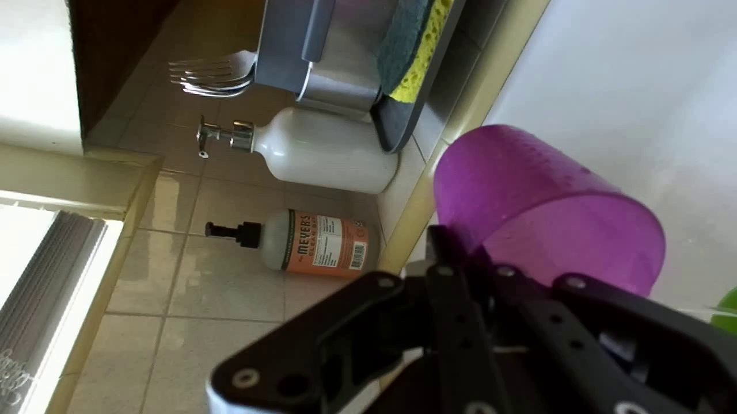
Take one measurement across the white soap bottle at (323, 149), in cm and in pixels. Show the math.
Real size ≈ 20.6 cm
Edge pixels: (197, 131), (399, 161)
Size in pixels = √((399 - 197)² + (161 - 131)²) = 204 px
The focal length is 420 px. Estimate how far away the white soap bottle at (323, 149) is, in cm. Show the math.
Distance from the camera = focal length × real size / size in pixels = 420 × 20.6 / 204 = 42.4 cm
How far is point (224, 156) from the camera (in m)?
0.597
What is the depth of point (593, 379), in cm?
7.6
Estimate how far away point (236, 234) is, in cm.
44.9
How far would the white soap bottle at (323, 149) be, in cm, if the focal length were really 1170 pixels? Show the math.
Distance from the camera = focal length × real size / size in pixels = 1170 × 20.6 / 204 = 118.1 cm
